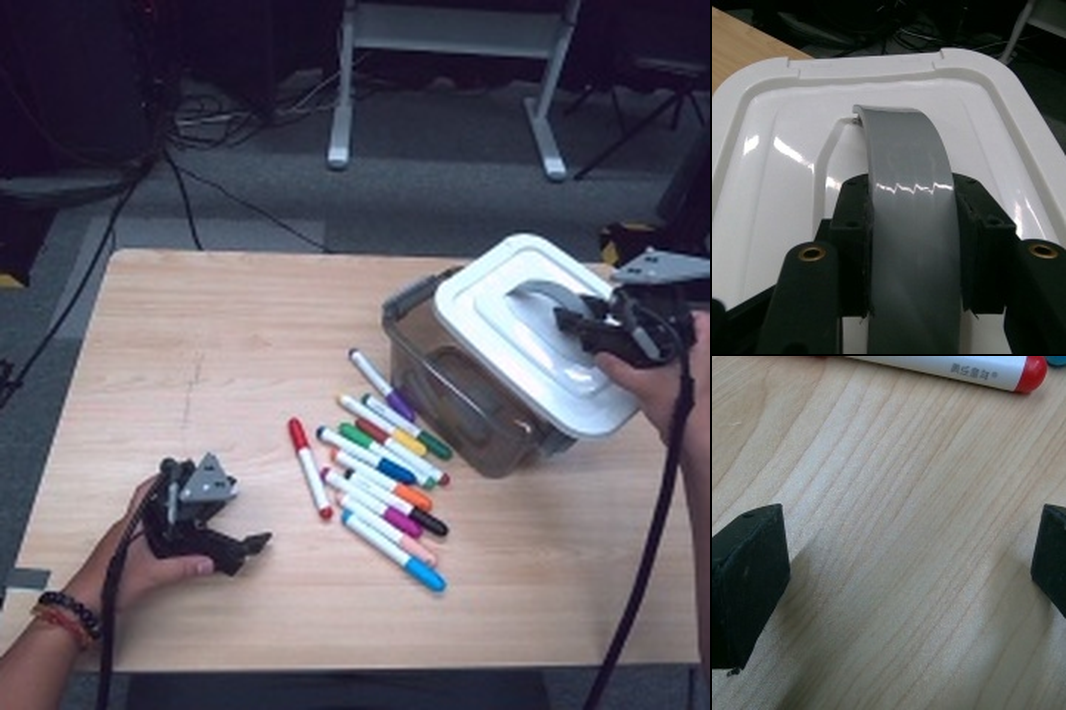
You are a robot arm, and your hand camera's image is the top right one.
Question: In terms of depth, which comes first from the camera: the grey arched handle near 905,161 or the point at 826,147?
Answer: grey arched handle near 905,161

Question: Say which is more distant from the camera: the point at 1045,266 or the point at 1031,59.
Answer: point at 1031,59

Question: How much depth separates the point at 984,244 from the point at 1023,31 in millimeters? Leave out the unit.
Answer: 1801

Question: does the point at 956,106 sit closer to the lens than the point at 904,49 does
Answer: Yep

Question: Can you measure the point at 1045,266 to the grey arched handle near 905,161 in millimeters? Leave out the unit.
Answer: 53

